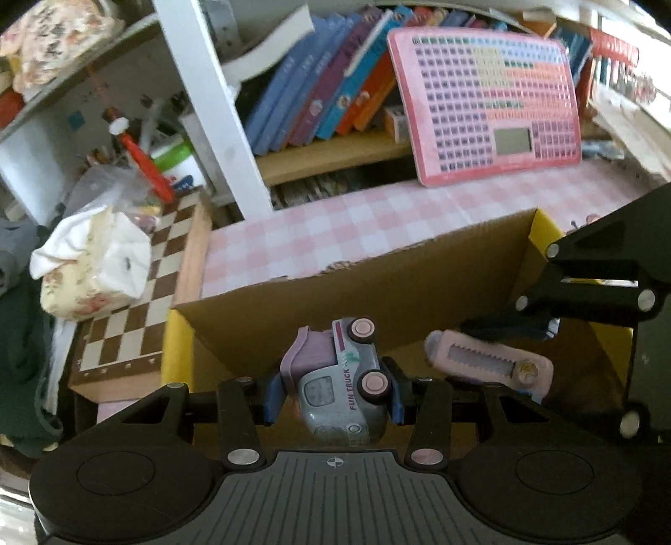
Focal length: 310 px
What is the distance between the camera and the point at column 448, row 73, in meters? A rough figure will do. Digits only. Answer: 0.31
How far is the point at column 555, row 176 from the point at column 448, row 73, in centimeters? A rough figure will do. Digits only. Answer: 22
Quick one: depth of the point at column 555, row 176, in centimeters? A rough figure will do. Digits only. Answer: 37
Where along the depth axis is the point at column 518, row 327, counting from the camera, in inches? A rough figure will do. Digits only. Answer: 5
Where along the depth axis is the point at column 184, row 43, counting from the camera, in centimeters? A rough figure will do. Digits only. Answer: 21
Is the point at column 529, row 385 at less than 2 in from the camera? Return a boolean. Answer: false
